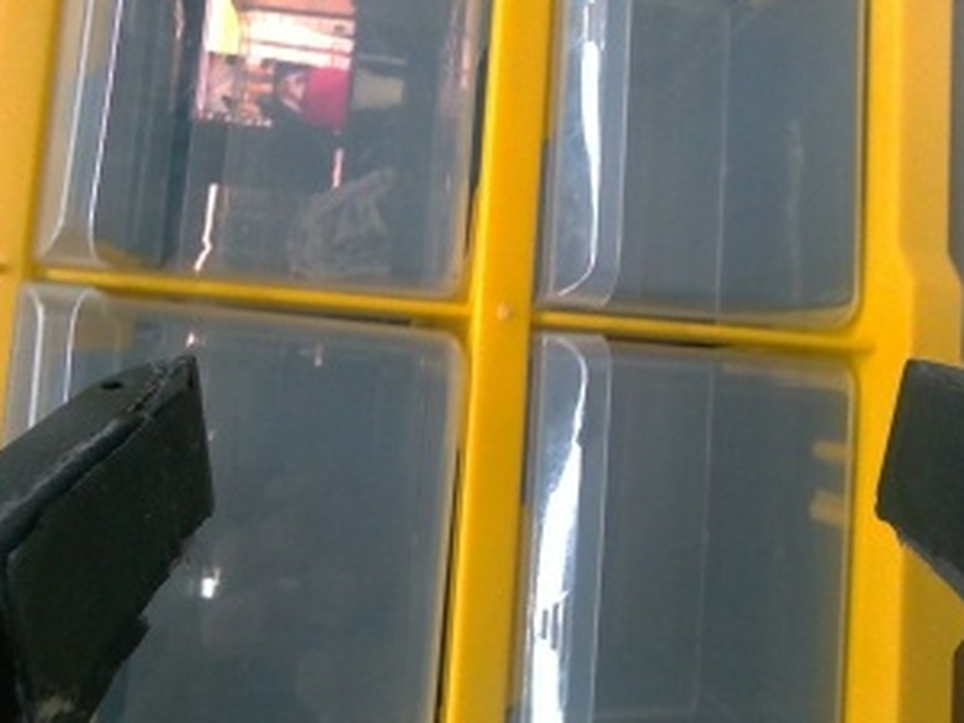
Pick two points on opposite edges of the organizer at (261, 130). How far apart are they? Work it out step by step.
Real span: about 8.1 cm
Edges: (60, 100), (471, 124)
Span in the image = sqrt((471 - 60)^2 + (124 - 100)^2) = 412 px
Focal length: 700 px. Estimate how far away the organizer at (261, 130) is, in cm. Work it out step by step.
Distance from the camera = focal length * real span / span in the image = 700 * 8.1 / 412 = 13.8 cm
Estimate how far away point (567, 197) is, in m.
0.146
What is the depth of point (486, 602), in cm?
13.9
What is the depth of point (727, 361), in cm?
16.0
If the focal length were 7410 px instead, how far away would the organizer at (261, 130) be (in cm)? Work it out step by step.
Distance from the camera = focal length * real span / span in the image = 7410 * 8.1 / 412 = 145.7 cm
